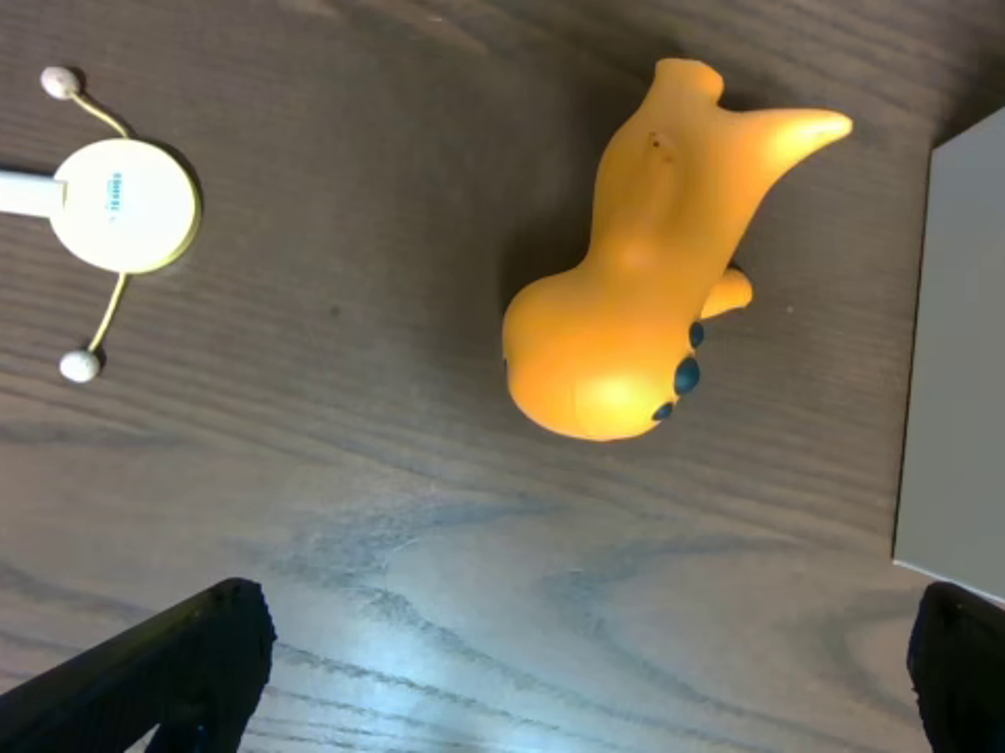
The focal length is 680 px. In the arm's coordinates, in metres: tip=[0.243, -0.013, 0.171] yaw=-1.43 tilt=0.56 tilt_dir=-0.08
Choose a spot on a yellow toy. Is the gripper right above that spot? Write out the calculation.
Yellow toy: at (601, 331)
Where the gripper would land: (516, 497)
Offset right in the picture ≈ 0.024 m
Offset up in the picture ≈ 0.059 m
Picture right, in the arm's axes = (cos(yaw), sin(yaw)) = (cos(-1.43), sin(-1.43)) = (0.140, -0.990)
Picture up, in the arm's axes = (-sin(yaw), cos(yaw)) = (0.990, 0.140)
Move = offset right × picture right + offset up × picture up = 0.024 × (0.140, -0.990) + 0.059 × (0.990, 0.140) = (0.062, -0.015) m
New position = tip + move = (0.243, -0.013) + (0.062, -0.015) = (0.305, -0.028) m
Distance to move = √(0.062² + (-0.015)²) = 0.064 m
Lined up (within 0.02 m)? 0.064 ≥ 0.02, so no
